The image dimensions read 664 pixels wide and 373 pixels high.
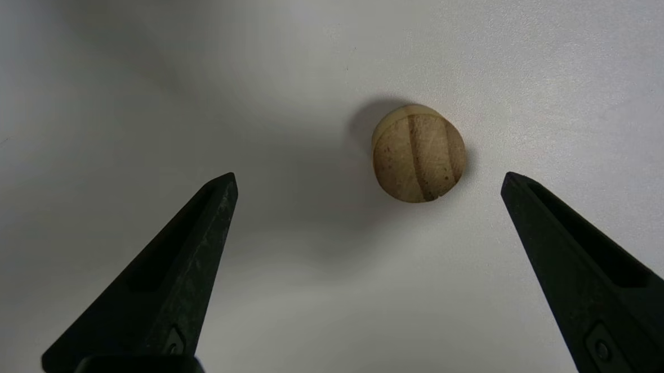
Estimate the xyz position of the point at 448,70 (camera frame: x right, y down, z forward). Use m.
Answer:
(0.046, -0.046, 0.143)

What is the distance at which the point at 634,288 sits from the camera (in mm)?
72

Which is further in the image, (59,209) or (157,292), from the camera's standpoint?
(59,209)

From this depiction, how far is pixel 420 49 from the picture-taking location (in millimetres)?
141

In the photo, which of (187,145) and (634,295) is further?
(187,145)

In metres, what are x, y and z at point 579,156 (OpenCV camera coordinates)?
(0.104, -0.013, 0.149)

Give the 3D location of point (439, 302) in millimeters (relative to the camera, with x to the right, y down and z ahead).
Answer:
(56, 61, 187)

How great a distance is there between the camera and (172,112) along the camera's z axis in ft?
0.52

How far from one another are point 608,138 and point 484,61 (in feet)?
0.20

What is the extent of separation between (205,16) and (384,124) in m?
0.08

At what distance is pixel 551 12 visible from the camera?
5.18 inches

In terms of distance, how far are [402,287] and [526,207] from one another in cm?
9.5

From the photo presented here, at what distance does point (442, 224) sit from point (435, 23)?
0.287ft

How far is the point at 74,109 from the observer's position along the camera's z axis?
6.34 inches

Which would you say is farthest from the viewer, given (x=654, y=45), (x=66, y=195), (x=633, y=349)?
(x=66, y=195)

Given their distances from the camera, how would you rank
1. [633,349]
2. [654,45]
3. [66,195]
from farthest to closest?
1. [66,195]
2. [654,45]
3. [633,349]

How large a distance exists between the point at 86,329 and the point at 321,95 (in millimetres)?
115

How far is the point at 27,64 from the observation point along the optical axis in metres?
0.15

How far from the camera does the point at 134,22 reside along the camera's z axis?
0.15 meters

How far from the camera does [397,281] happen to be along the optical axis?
0.18m

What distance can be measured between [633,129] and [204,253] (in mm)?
166

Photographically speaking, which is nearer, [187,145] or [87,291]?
[187,145]

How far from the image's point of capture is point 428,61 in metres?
0.14
